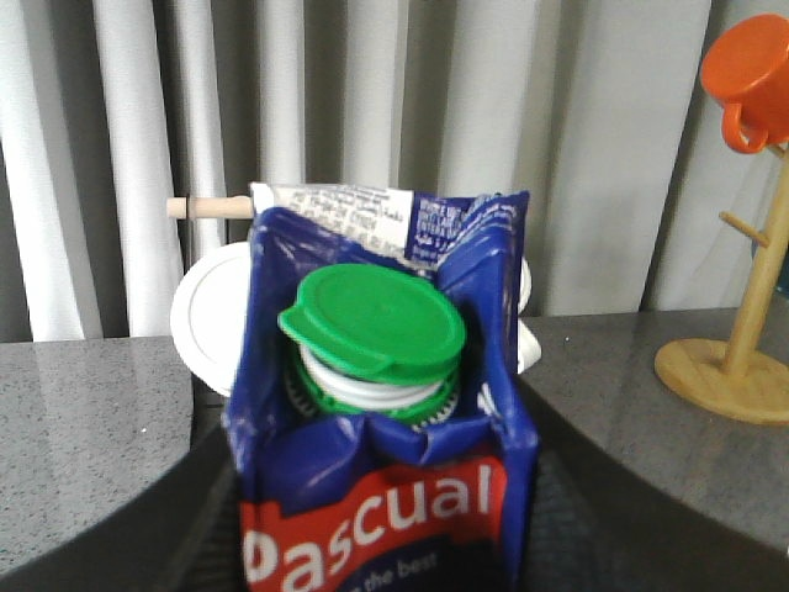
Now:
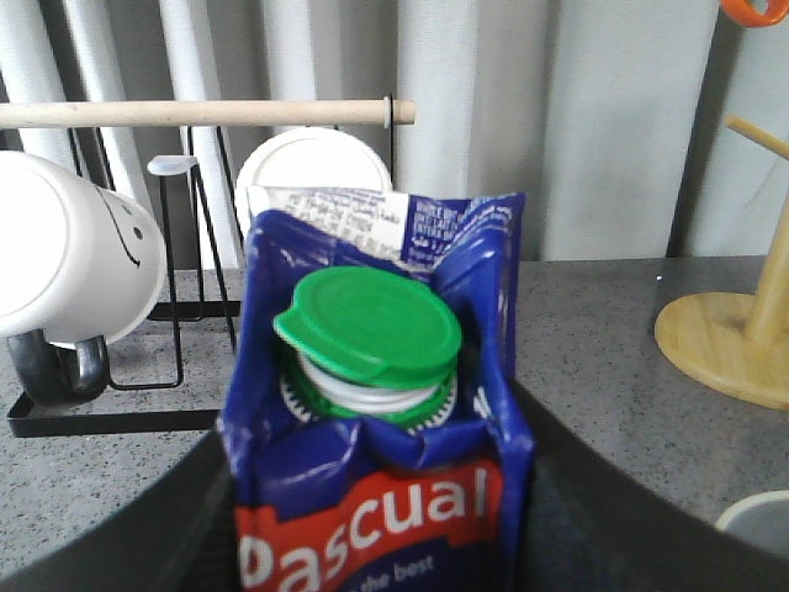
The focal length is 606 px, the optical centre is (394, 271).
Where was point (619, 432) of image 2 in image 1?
[661, 448]
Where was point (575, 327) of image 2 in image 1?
[594, 370]
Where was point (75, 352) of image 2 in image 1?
hidden
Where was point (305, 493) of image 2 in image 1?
on the gripper
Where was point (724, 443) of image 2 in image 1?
[734, 450]
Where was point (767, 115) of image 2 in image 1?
[712, 203]
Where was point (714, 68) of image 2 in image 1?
[676, 169]
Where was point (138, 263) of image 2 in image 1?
hidden
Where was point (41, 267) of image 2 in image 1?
hidden
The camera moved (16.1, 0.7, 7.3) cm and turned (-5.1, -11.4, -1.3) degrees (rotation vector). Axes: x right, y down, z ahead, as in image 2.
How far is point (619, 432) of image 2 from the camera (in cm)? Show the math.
In image 1: (661, 448)
Lens distortion: small
With the camera's turn undone = (661, 448) rotated by (5.1, 11.4, 1.3) degrees = (808, 416)
Parallax in x = 808 - 619 = 189 px
Pixels from centre = 808 - 394 = 414 px
Depth = (focal length * move right - pixels from centre * move ahead) / parallax = (606 * 16.1 - 414 * 7.3) / 189 = (9756.6 - 3022.2) / 189 = 6734.4 / 189 = 35.6 cm
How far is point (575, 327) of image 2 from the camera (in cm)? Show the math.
In image 1: (594, 370)
Lens distortion: small
With the camera's turn undone = (594, 370) rotated by (5.1, 11.4, 1.3) degrees = (734, 328)
Parallax in x = 734 - 575 = 159 px
Pixels from centre = 734 - 394 = 340 px
Depth = (focal length * move right - pixels from centre * move ahead) / parallax = (606 * 16.1 - 340 * 7.3) / 159 = (9756.6 - 2482) / 159 = 7274.6 / 159 = 45.8 cm
